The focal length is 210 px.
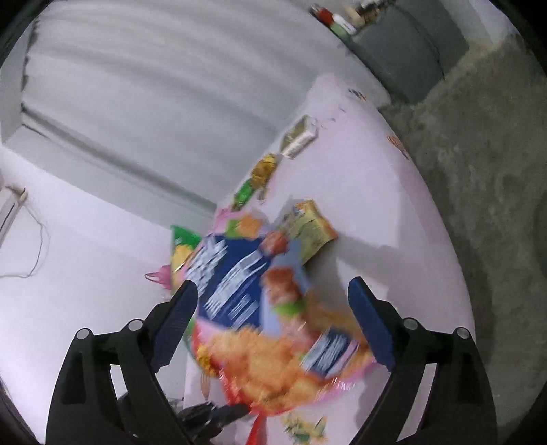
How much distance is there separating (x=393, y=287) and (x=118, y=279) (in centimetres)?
173.7

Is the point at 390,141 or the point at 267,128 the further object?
the point at 267,128

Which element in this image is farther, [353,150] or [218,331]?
[353,150]

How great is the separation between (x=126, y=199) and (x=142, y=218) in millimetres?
174

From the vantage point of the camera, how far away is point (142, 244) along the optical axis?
130.7 centimetres

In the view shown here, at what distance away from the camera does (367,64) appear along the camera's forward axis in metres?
0.64

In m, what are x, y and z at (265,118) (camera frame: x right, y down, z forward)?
(-0.024, -0.530, 0.929)

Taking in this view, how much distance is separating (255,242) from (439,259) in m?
0.16

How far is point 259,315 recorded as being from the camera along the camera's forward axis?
0.15 meters

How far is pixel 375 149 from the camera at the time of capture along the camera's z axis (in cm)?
21.0

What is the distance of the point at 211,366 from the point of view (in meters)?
0.21

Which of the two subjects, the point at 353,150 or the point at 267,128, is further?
the point at 267,128

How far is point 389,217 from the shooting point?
16.3 cm

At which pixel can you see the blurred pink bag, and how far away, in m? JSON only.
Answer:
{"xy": [260, 308], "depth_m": 0.157}

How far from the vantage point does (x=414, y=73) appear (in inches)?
21.19

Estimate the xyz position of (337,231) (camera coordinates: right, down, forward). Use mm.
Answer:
(70, 4, 212)

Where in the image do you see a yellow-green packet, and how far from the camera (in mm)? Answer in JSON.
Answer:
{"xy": [314, 226], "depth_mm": 224}

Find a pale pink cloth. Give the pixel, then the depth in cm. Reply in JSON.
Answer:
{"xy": [376, 191], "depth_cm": 18.6}

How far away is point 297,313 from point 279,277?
32mm

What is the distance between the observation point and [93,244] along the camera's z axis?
1.21m
